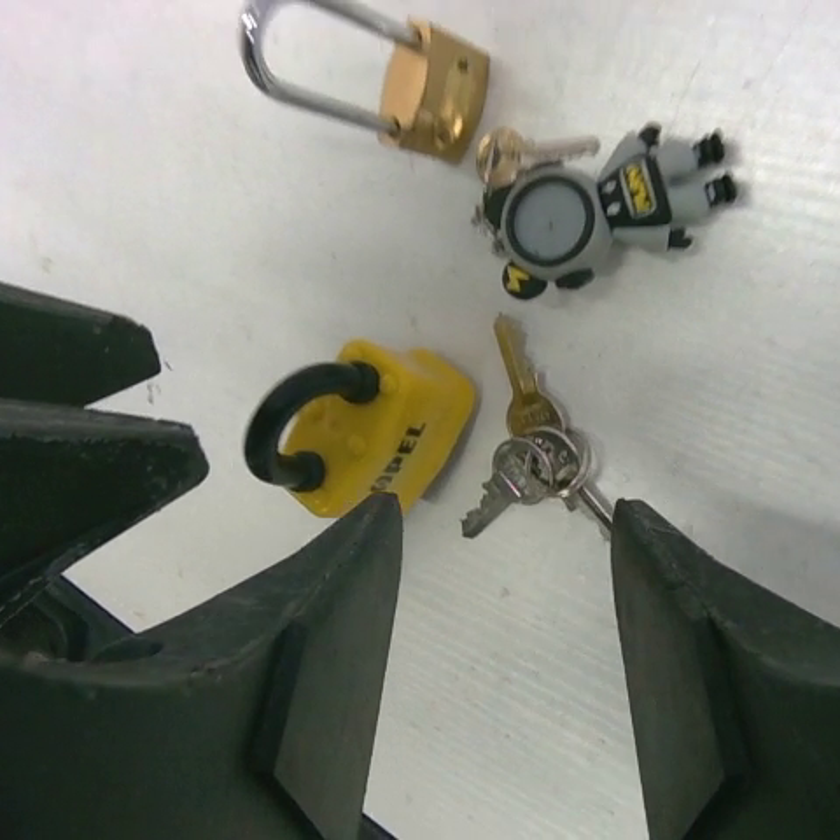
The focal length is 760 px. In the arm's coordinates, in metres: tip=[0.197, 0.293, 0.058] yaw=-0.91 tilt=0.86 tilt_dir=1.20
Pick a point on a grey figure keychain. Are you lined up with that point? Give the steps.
Grey figure keychain: at (590, 209)
Where the gripper would land if it went straight down: (619, 458)
Offset right in the picture ≈ -0.002 m
Offset up in the picture ≈ 0.061 m
Picture right, in the arm's axes = (cos(yaw), sin(yaw)) = (cos(-0.91), sin(-0.91)) = (0.614, -0.790)
Picture up, in the arm's axes = (-sin(yaw), cos(yaw)) = (0.790, 0.614)
Move = offset right × picture right + offset up × picture up = -0.002 × (0.614, -0.790) + 0.061 × (0.790, 0.614) = (0.047, 0.039) m
Target = tip + move = (0.197, 0.293) + (0.047, 0.039) = (0.244, 0.332) m
Length of the move = √(0.047² + 0.039²) = 0.061 m
Lined up (within 0.02 m)? 0.061 ≥ 0.02, so no
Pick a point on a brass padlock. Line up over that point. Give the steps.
Brass padlock: at (433, 90)
Where the gripper would land if it went straight down: (619, 458)
Offset right in the picture ≈ -0.043 m
Offset up in the picture ≈ 0.092 m
Picture right, in the arm's axes = (cos(yaw), sin(yaw)) = (cos(-0.91), sin(-0.91)) = (0.614, -0.790)
Picture up, in the arm's axes = (-sin(yaw), cos(yaw)) = (0.790, 0.614)
Move = offset right × picture right + offset up × picture up = -0.043 × (0.614, -0.790) + 0.092 × (0.790, 0.614) = (0.046, 0.090) m
Target = tip + move = (0.197, 0.293) + (0.046, 0.090) = (0.243, 0.383) m
Length of the move = √(0.046² + 0.090²) = 0.101 m
Lined up to begin with (within 0.02 m)? 0.101 ≥ 0.02, so no
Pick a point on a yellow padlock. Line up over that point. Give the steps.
Yellow padlock: at (368, 440)
Where the gripper would land if it went straight down: (619, 458)
Offset right in the picture ≈ -0.052 m
Offset up in the picture ≈ 0.006 m
Picture right, in the arm's axes = (cos(yaw), sin(yaw)) = (cos(-0.91), sin(-0.91)) = (0.614, -0.790)
Picture up, in the arm's axes = (-sin(yaw), cos(yaw)) = (0.790, 0.614)
Move = offset right × picture right + offset up × picture up = -0.052 × (0.614, -0.790) + 0.006 × (0.790, 0.614) = (-0.027, 0.045) m
Target = tip + move = (0.197, 0.293) + (-0.027, 0.045) = (0.170, 0.338) m
Length of the move = √((-0.027)² + 0.045²) = 0.052 m
Lined up to begin with (within 0.02 m)? 0.052 ≥ 0.02, so no
